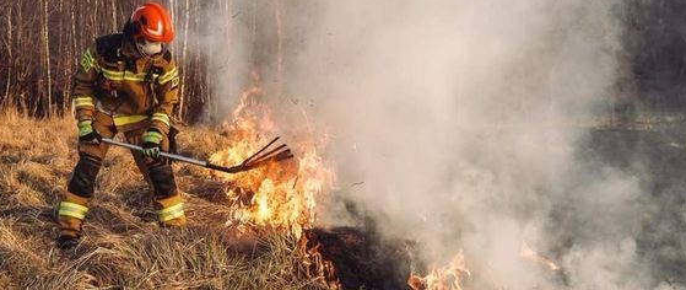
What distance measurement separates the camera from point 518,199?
599 centimetres

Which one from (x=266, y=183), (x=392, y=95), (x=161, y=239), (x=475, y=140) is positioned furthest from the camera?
(x=475, y=140)

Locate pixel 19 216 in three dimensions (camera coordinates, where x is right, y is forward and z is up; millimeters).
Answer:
(-2404, 4383, -533)

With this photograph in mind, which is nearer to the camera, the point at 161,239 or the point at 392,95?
the point at 161,239

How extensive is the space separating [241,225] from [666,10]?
755 inches

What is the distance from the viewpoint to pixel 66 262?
357cm

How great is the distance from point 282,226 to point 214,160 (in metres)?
2.35

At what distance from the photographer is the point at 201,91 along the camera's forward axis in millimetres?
13765

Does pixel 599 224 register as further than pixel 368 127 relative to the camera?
No

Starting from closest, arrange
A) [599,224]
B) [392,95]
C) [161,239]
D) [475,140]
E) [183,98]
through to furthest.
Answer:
[161,239], [599,224], [392,95], [475,140], [183,98]

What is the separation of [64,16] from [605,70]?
16972 mm

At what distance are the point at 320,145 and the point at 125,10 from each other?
10.2 metres

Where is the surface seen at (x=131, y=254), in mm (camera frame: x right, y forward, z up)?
(-1305, 3675, -679)

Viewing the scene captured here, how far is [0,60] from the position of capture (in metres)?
13.9

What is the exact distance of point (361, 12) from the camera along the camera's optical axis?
6.93 metres

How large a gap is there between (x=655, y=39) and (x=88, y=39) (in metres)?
17.2

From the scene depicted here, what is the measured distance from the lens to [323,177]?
16.1ft

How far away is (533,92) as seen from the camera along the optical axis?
1696cm

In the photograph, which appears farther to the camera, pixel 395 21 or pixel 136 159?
pixel 395 21

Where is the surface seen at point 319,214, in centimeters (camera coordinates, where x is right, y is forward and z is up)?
(-18, 468, -54)

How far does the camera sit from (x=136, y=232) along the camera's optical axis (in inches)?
164

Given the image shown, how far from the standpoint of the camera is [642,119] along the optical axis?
1616cm

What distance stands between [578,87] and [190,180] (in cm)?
1452
